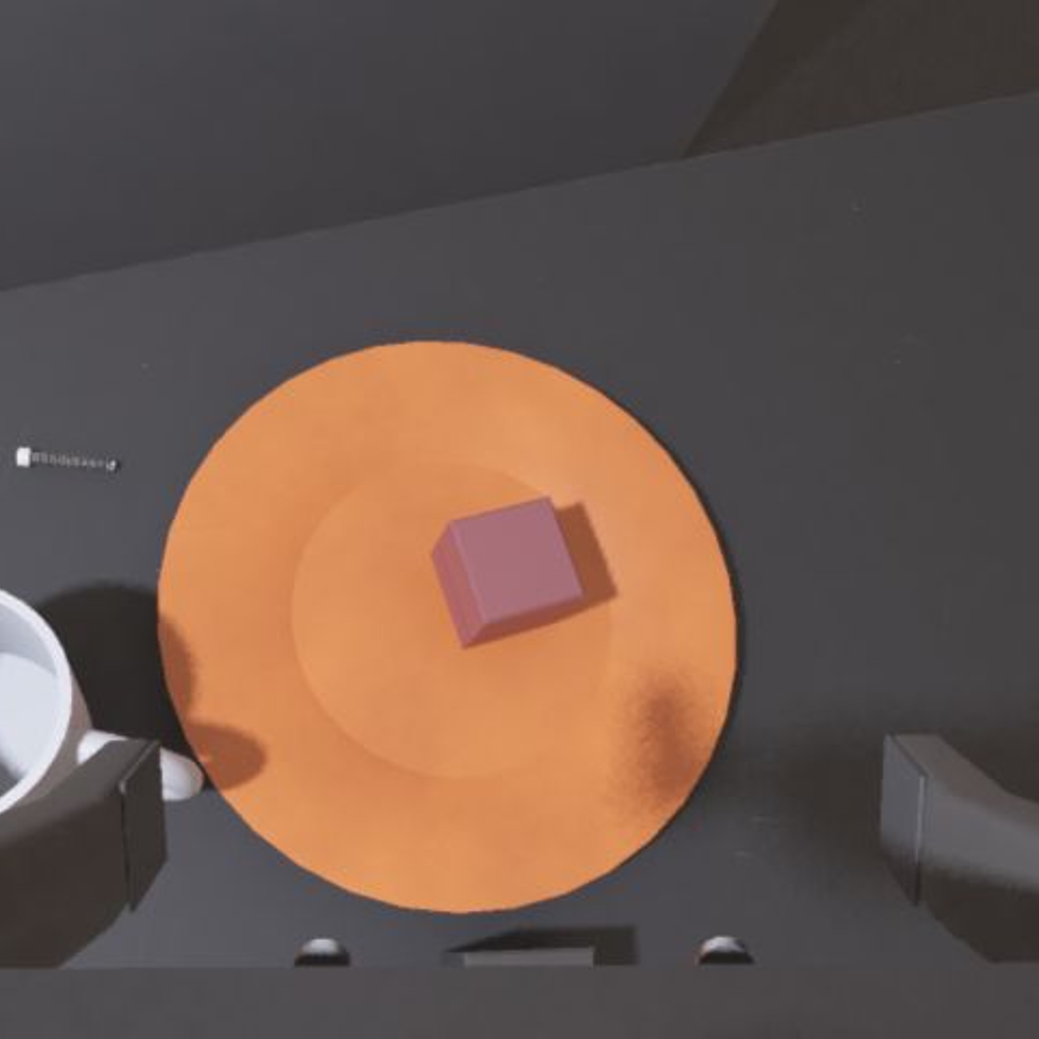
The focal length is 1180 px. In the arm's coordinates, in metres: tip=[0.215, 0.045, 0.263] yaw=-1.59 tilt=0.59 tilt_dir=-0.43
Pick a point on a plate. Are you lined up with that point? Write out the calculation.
Plate: pixel (373, 656)
Spot straight below the gripper: (328, 890)
Error right in the picture: about 0.012 m
Error up in the picture: about 0.077 m
Picture right, in the arm's axes = (cos(yaw), sin(yaw)) = (cos(-1.59), sin(-1.59)) = (-0.019, -1.000)
Picture up, in the arm's axes = (-sin(yaw), cos(yaw)) = (1.000, -0.019)
Move = error right * picture right + error up * picture up = 0.012 * (-0.019, -1.000) + 0.077 * (1.000, -0.019) = (0.077, -0.013) m
New position = tip + move = (0.215, 0.045) + (0.077, -0.013) = (0.292, 0.032) m
Length of the move = sqrt(0.077^2 + (-0.013)^2) = 0.078 m
Lined up (within 0.02 m)? 0.078 >= 0.02, so no
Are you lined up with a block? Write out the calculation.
Block: pixel (505, 572)
Spot straight below the gripper: (328, 890)
Error right in the picture: about 0.049 m
Error up in the picture: about 0.100 m
Picture right, in the arm's axes = (cos(yaw), sin(yaw)) = (cos(-1.59), sin(-1.59)) = (-0.019, -1.000)
Picture up, in the arm's axes = (-sin(yaw), cos(yaw)) = (1.000, -0.019)
Move = error right * picture right + error up * picture up = 0.049 * (-0.019, -1.000) + 0.100 * (1.000, -0.019) = (0.099, -0.051) m
New position = tip + move = (0.215, 0.045) + (0.099, -0.051) = (0.314, -0.006) m
Length of the move = sqrt(0.099^2 + (-0.051)^2) = 0.111 m
Lined up (within 0.02 m)? 0.111 >= 0.02, so no
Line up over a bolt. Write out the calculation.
Bolt: pixel (59, 459)
Spot straight below the gripper: (328, 890)
Error right in the picture: about -0.100 m
Error up in the picture: about 0.141 m
Picture right, in the arm's axes = (cos(yaw), sin(yaw)) = (cos(-1.59), sin(-1.59)) = (-0.019, -1.000)
Picture up, in the arm's axes = (-sin(yaw), cos(yaw)) = (1.000, -0.019)
Move = error right * picture right + error up * picture up = -0.100 * (-0.019, -1.000) + 0.141 * (1.000, -0.019) = (0.143, 0.097) m
New position = tip + move = (0.215, 0.045) + (0.143, 0.097) = (0.358, 0.142) m
Length of the move = sqrt(0.143^2 + 0.097^2) = 0.173 m
Already lined up (within 0.02 m)? 0.173 >= 0.02, so no
